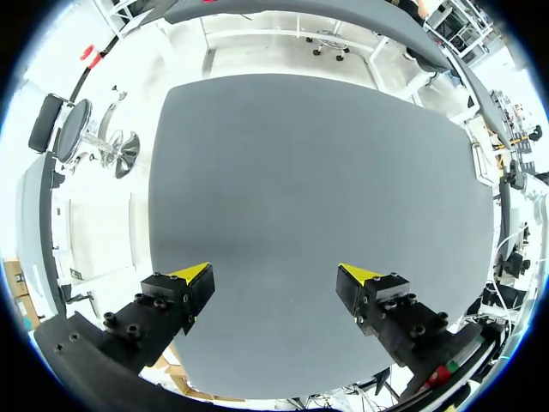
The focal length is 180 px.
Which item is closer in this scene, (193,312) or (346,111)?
(193,312)

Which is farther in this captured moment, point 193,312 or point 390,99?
point 390,99

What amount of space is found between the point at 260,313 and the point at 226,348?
107 mm

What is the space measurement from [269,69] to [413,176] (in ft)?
4.418

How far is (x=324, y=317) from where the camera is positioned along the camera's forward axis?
0.257 m

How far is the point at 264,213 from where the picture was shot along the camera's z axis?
26.5 centimetres

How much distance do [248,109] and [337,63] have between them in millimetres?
1543

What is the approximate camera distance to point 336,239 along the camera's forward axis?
10.58 inches

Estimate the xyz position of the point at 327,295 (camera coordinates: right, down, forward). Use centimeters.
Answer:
(8.6, 14.9, 26.1)

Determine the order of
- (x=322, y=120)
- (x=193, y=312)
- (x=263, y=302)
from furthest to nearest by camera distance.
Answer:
1. (x=322, y=120)
2. (x=263, y=302)
3. (x=193, y=312)

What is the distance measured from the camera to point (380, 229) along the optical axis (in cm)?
27.5

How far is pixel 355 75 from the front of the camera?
46.75 inches

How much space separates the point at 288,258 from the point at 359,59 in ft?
6.455

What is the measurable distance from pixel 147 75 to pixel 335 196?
1965 millimetres

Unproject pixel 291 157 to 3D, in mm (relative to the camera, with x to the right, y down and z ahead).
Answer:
(26, -72, 274)

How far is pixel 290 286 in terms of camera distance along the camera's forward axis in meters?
0.259

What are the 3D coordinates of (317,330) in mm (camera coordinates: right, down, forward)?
(76, 221, 254)

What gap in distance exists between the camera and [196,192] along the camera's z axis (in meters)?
0.261

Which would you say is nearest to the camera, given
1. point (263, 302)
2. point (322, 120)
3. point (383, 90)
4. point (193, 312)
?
point (193, 312)

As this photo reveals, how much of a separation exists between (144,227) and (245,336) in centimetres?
114.2

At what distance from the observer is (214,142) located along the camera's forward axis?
10.58 inches

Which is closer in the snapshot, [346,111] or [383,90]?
[346,111]

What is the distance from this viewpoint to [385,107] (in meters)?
0.299
